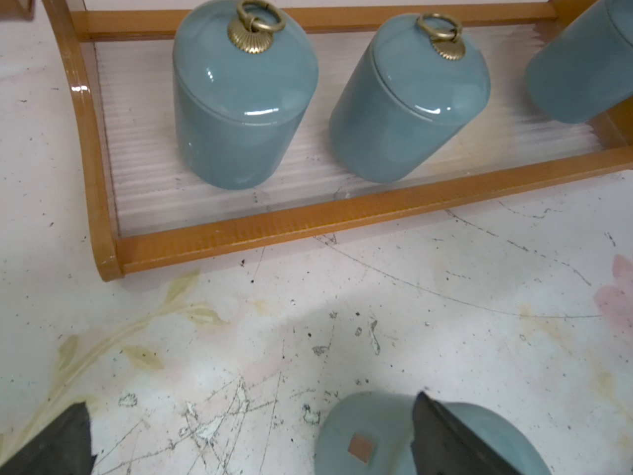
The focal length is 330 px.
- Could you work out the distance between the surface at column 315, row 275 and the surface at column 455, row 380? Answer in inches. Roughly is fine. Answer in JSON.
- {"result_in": 5}
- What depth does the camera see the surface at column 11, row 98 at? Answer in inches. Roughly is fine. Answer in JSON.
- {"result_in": 8}
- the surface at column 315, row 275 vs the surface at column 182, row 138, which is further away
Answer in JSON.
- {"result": "surface at column 315, row 275"}
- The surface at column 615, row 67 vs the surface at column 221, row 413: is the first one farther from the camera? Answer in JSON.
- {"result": true}
